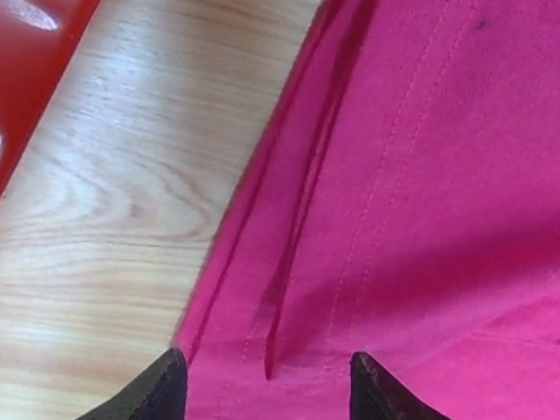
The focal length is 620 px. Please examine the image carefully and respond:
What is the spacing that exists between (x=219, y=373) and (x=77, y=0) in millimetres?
155

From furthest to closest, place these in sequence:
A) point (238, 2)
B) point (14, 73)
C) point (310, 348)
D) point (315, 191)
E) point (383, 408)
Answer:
point (310, 348)
point (315, 191)
point (238, 2)
point (383, 408)
point (14, 73)

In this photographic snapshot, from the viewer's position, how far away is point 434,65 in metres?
0.155

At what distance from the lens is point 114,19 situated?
14.6cm

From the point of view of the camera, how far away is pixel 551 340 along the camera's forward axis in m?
0.208

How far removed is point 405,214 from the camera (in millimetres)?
176

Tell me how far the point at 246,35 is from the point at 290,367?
11.0cm

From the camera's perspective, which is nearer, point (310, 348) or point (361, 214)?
point (361, 214)

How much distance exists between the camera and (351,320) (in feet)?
0.629

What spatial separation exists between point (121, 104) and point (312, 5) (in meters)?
0.052

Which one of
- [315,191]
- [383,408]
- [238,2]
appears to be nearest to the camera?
[383,408]

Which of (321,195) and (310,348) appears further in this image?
(310,348)

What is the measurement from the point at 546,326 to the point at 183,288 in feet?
0.399

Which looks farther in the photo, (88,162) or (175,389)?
(88,162)

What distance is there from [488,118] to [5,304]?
5.90 inches

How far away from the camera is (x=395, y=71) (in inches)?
6.06

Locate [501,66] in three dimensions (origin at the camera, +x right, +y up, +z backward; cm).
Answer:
(5.4, 3.5, -15.6)

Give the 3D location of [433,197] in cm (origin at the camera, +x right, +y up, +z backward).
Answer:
(4.3, 0.3, -17.4)

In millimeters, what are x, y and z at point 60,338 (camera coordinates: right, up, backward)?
(-71, -42, -194)

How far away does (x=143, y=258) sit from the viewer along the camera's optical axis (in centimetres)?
18.0

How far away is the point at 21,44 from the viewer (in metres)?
0.073

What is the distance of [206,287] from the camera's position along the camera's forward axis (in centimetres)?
18.7
